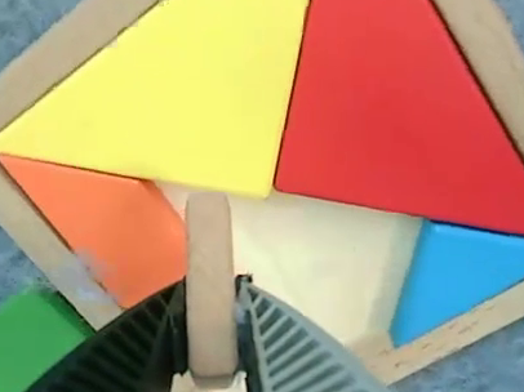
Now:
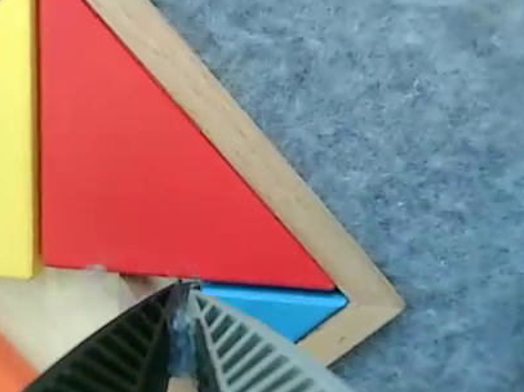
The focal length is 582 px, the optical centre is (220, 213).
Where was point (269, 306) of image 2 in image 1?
[499, 244]
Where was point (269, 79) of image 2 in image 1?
out of view
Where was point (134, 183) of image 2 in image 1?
[389, 110]
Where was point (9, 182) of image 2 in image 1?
[258, 98]
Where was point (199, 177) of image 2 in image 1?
[458, 109]
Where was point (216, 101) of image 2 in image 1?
[495, 30]
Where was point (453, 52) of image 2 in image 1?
out of view
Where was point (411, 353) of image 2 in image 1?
out of view
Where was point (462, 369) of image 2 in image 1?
out of view
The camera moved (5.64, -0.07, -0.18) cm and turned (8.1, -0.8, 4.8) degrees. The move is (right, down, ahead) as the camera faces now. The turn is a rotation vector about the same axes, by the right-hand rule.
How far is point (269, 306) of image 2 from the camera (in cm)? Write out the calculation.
Same point in image 1: (499, 244)
Lens distortion: small
With the camera's turn undone = (499, 244) rotated by (-8.1, 0.8, -4.8) degrees = (518, 304)
Disparity in x = 518 − 269 = 249 px
Pixels from centre = 518 − 220 = 298 px
Depth = (focal length × move right − pixels from centre × move ahead) / disparity = (582 × 5.64 − 298 × (-0.18)) / 249 = (3282.48 − (-53.64)) / 249 = 3336.12 / 249 = 13.4 cm
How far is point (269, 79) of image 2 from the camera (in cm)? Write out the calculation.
Same point in image 1: out of view, so can't triangulate
Depth by eye ≈ 13.3 cm
